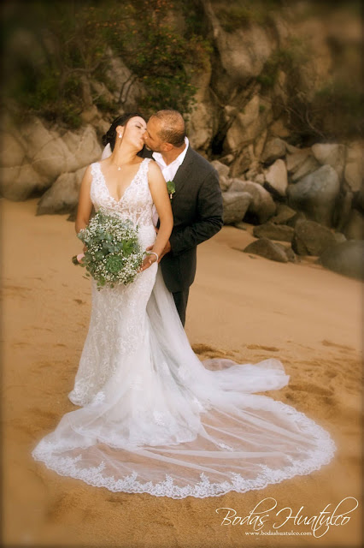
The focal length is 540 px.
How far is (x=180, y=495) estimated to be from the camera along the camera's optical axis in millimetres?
2744

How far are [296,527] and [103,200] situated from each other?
2097 mm

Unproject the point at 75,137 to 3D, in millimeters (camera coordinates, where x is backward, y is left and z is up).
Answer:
(-11117, 2191, 2807)

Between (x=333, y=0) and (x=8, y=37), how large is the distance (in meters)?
1.55

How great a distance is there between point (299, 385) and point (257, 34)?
1294 centimetres

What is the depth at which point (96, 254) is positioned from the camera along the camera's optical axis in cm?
313

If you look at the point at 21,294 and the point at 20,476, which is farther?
the point at 21,294

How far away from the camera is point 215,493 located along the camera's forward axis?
279 cm

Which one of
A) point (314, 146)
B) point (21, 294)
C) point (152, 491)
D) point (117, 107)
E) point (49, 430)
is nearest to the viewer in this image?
point (152, 491)

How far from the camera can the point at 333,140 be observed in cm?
1554

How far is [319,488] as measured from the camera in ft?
9.68

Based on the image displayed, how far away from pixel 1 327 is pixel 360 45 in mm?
3730

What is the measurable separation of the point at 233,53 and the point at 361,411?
1263 cm

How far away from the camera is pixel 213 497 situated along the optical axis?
2.78m

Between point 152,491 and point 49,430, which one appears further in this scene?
point 49,430

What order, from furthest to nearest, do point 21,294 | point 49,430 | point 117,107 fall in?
point 117,107 > point 21,294 > point 49,430

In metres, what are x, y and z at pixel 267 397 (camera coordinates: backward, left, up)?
(-3.94, -0.63, -0.90)

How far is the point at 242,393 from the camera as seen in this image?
392 centimetres

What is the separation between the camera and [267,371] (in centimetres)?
443

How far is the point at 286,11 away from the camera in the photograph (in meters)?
14.6

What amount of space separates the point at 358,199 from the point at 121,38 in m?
7.11

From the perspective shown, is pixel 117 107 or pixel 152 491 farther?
pixel 117 107

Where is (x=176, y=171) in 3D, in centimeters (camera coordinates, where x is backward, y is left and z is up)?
(-365, 4, 69)
